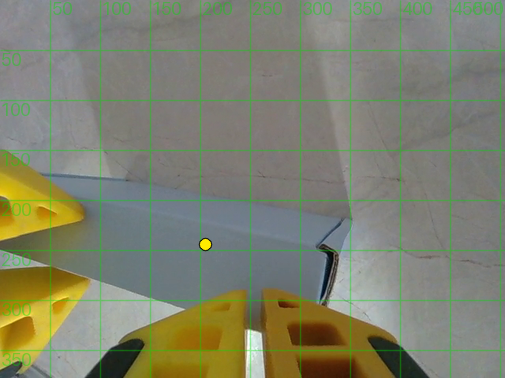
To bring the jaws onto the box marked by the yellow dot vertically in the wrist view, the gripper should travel 0.01 meters up.
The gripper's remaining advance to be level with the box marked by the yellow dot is 0.02 meters.
